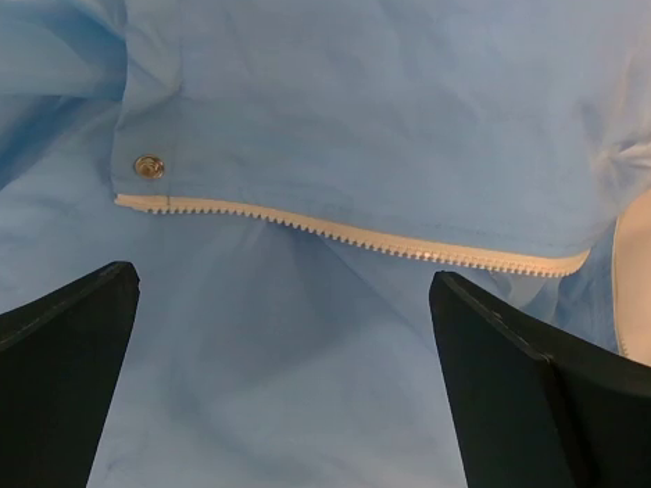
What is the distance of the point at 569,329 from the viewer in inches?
15.39

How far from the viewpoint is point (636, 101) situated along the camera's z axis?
24.4 cm

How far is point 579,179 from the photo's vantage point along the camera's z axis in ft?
0.72

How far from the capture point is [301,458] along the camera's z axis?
0.747ft

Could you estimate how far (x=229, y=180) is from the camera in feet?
0.70

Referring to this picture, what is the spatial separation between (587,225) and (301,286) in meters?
0.12

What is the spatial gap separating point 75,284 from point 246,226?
0.11 m

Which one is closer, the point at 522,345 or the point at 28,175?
the point at 522,345

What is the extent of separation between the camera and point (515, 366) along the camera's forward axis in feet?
0.31

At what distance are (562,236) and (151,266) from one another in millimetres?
167

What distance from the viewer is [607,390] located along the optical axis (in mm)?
68

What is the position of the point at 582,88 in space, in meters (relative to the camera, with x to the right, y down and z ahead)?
(0.095, -0.058, 0.203)

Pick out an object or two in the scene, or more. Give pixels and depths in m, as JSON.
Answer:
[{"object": "metal snap", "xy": [149, 168], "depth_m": 0.201}]

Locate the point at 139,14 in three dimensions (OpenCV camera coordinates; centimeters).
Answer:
(-6.4, -7.9, 18.0)

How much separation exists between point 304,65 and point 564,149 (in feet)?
0.34

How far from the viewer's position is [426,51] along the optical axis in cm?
19.3

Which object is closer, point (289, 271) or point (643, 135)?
point (289, 271)

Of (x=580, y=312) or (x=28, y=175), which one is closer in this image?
(x=28, y=175)
